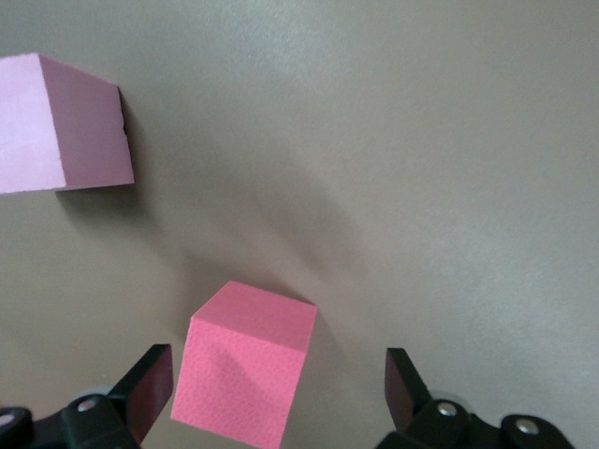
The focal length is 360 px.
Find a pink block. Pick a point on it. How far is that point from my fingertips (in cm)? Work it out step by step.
Where the fingertips would meet: at (279, 365), depth ≈ 16.4 cm
Pink block: at (248, 337), depth ≈ 17.5 cm
Forward = object depth - fingertip depth = 17.5 - 16.4 = 1.1 cm
Right of the fingertips ≈ -1.6 cm
Down from the fingertips ≈ -1.0 cm
Straight-line distance = sqrt(forward^2 + right^2 + down^2) = sqrt(1.1^2 + (-1.6)^2 + (-1.0)^2) = 2.2 cm
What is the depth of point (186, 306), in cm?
24.1
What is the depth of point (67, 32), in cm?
22.1
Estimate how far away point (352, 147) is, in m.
0.211
